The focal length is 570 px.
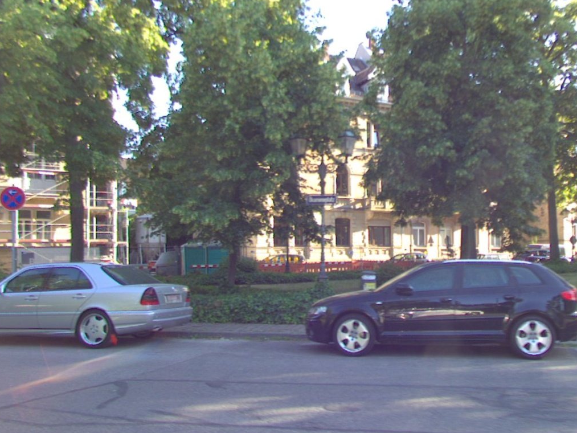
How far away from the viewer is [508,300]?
7.76 metres

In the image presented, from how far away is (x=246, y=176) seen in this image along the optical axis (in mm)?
12543

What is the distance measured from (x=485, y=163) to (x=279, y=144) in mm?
6503

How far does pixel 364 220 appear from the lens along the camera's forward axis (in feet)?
150

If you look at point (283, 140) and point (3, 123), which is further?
point (3, 123)

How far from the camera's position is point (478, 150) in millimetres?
15533

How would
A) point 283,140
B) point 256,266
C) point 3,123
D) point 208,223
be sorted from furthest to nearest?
point 256,266
point 3,123
point 283,140
point 208,223

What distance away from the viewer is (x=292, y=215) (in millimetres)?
13849

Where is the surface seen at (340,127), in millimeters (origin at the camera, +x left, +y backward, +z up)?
(-1207, -12838, 1927)

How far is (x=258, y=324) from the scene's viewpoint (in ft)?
39.1

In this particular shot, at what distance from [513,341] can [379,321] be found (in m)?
1.92

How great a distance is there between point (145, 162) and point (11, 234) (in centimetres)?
1442

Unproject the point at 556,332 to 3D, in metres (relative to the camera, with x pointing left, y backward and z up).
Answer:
(-3.77, -7.58, -1.58)

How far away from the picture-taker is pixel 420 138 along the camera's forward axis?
1909cm

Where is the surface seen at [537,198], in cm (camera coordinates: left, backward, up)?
(-799, -1757, 58)

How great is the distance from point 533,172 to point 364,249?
2784 cm

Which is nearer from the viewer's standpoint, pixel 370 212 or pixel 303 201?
pixel 303 201

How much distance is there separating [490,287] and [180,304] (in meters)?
5.48

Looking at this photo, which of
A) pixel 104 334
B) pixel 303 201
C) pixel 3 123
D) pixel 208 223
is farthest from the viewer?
pixel 3 123

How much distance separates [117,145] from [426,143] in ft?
31.4

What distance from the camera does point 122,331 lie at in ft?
30.8

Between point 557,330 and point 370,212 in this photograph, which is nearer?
point 557,330

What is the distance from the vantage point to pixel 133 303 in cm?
943
